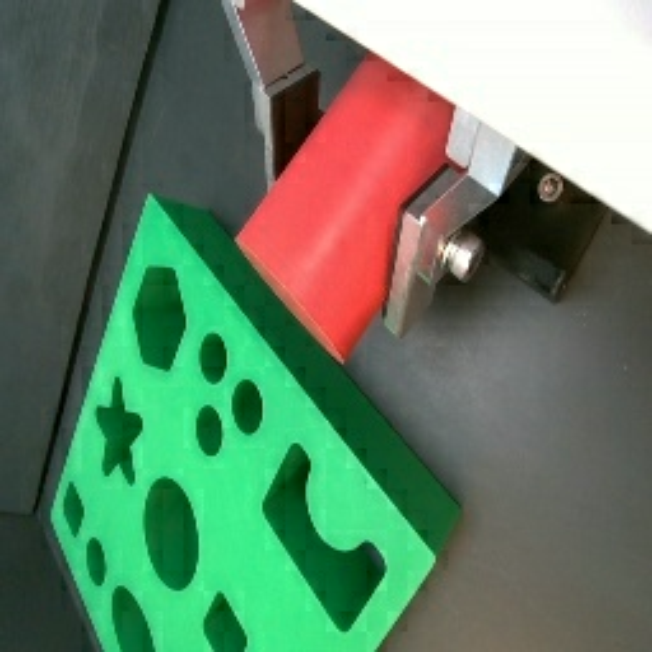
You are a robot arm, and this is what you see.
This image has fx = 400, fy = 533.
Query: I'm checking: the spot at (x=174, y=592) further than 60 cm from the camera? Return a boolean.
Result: false
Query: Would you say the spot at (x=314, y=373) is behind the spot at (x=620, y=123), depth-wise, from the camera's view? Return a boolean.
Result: true
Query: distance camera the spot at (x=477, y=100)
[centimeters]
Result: 7.4
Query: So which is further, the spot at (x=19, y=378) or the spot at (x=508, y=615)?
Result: spot at (x=19, y=378)
